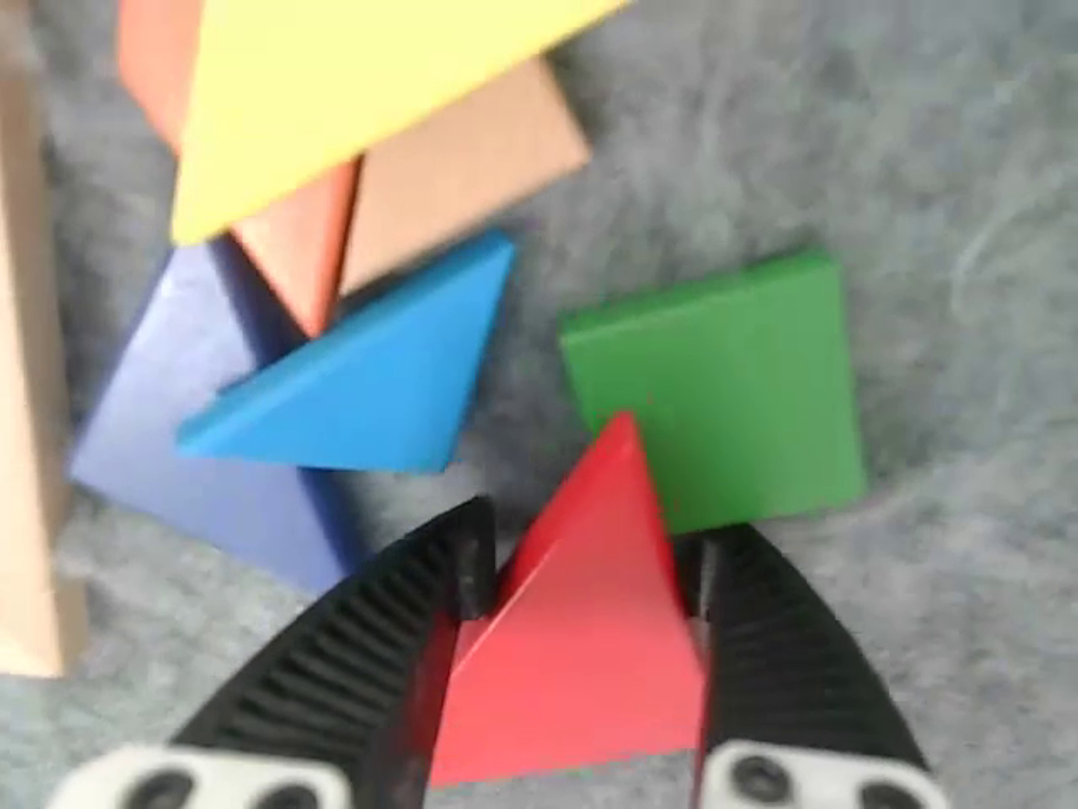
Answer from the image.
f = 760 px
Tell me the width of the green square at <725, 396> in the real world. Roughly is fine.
Around 34 mm across.
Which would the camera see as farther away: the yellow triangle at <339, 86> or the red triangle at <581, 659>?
the red triangle
